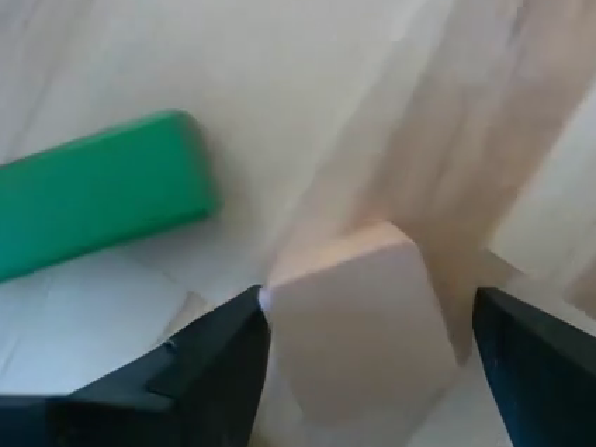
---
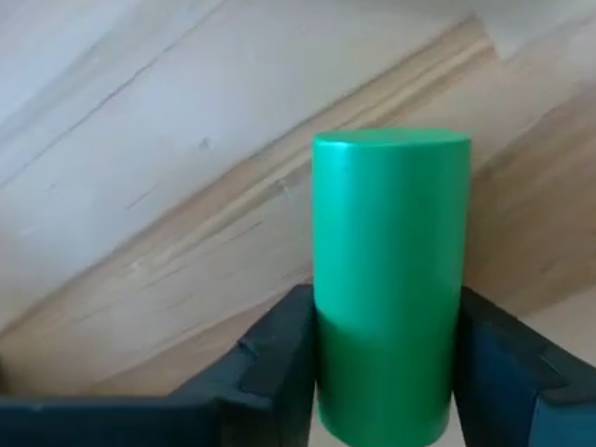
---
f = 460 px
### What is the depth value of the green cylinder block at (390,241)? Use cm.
About 7.7 cm.

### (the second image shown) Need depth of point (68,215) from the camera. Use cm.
About 11.6 cm.

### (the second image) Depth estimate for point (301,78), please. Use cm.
About 9.8 cm.

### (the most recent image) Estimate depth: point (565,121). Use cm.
About 9.1 cm.

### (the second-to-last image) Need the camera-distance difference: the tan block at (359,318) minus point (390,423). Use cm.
About -2.1 cm.

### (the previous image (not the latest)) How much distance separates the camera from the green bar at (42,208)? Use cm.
About 10.2 cm.

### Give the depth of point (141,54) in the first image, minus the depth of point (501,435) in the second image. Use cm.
4.2 cm.

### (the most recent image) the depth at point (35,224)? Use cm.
About 11.8 cm.

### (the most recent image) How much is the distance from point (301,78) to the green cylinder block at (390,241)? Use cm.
About 4.3 cm.

